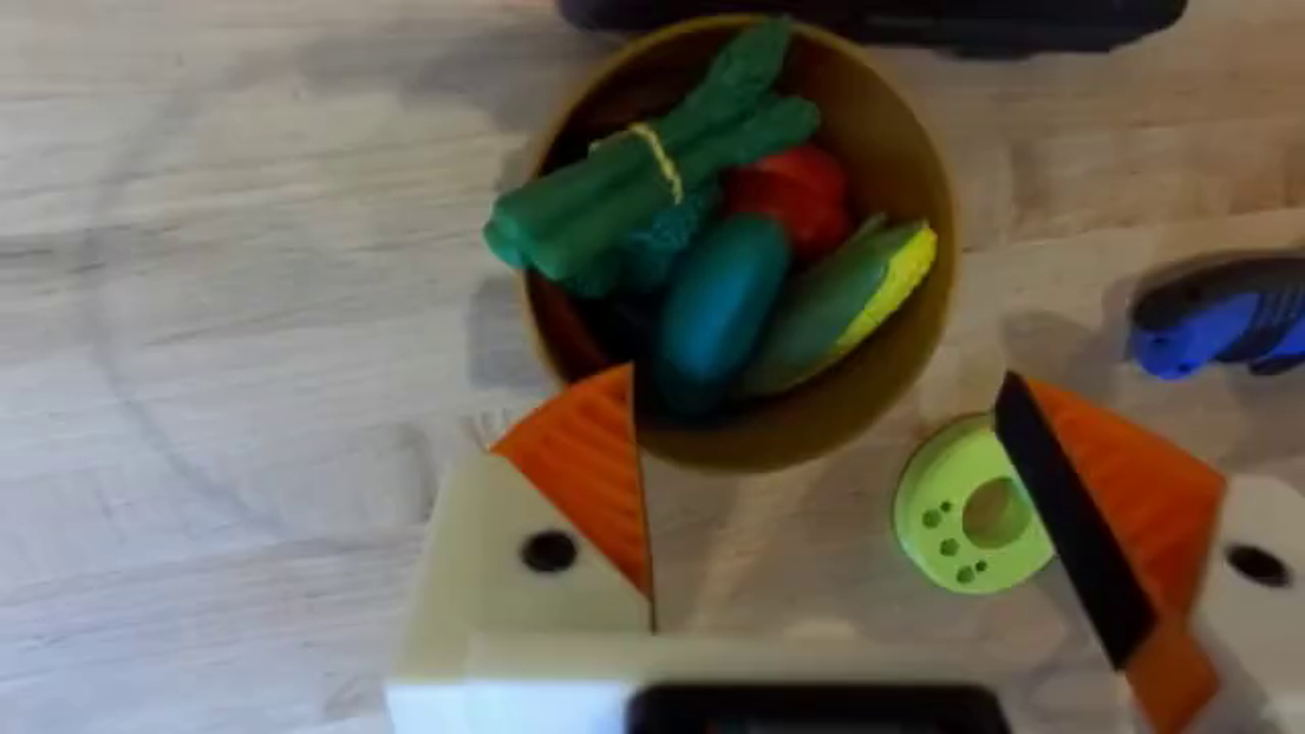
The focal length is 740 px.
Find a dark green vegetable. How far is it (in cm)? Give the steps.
Position in the image: (718, 306)
Edges: (665, 410), (763, 215)
Size in pixels = √((763 − 665)² + (410 − 215)²) = 218 px
Real size ≈ 7.3 cm
Depth = focal length × real size ÷ size in pixels = 740 × 7.3 ÷ 218 = 24.8 cm
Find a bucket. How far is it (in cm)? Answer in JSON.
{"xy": [904, 317], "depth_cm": 25.1}
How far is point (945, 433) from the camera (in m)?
0.354
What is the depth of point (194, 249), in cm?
28.2
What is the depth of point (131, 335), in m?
0.285
